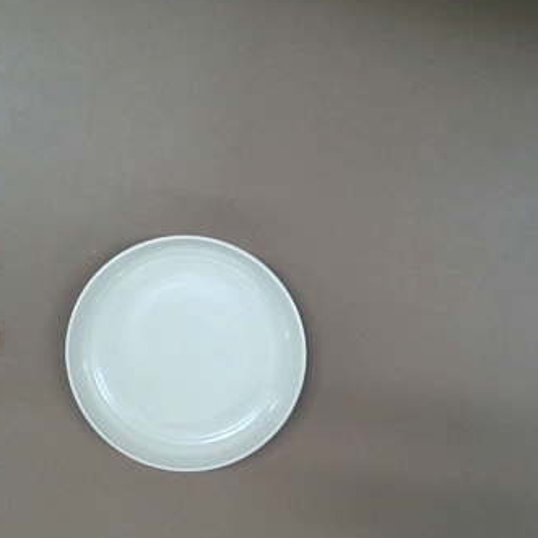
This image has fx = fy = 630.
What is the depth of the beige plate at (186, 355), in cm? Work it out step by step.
True span ≈ 20.1 cm
Opposite edges: (65, 353), (308, 353)
Span in pixels = 308 - 65 = 243 px
Distance = focal length · true span / span in pixels = 630 · 20.1 / 243 = 52.1 cm
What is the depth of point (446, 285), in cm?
53.3
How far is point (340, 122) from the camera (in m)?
0.51
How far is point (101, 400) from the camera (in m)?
0.54
